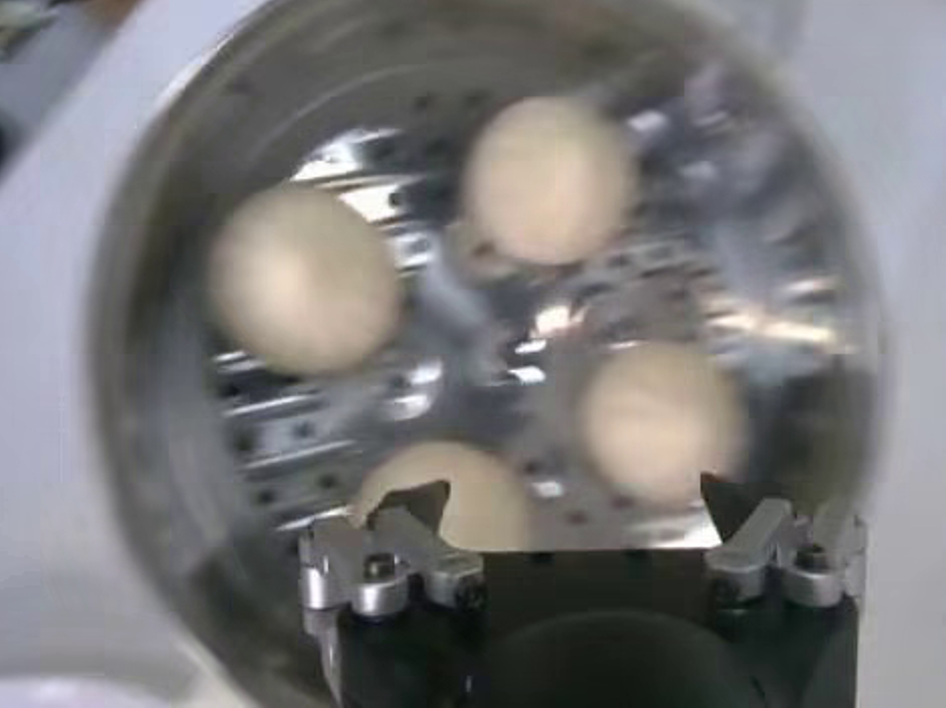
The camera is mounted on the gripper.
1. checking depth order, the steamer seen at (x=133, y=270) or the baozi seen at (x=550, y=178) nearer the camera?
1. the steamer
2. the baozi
1
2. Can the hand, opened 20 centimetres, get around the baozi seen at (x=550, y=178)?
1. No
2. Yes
2
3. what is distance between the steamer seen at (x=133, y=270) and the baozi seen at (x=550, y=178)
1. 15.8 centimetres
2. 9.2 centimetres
1
